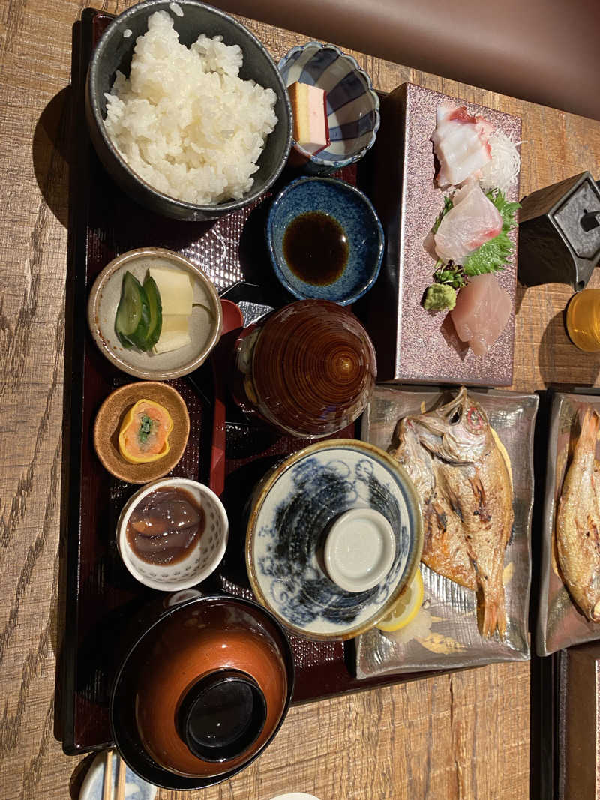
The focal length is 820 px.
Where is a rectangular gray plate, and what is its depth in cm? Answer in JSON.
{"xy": [442, 591], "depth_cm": 61.8}
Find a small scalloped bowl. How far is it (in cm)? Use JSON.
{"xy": [340, 103], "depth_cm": 59.3}
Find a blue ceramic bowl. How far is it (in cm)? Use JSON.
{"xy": [308, 527], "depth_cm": 52.1}
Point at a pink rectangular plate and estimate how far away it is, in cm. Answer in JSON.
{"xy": [407, 253], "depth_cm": 57.6}
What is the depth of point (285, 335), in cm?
47.5
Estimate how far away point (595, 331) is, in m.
0.688
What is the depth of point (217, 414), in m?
0.549
